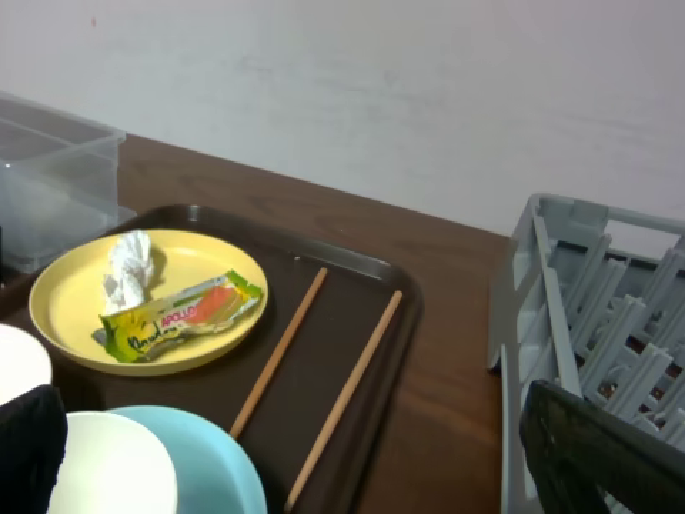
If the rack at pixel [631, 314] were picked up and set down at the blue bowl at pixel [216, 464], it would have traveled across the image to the left.
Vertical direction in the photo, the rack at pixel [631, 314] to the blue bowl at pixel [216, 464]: down.
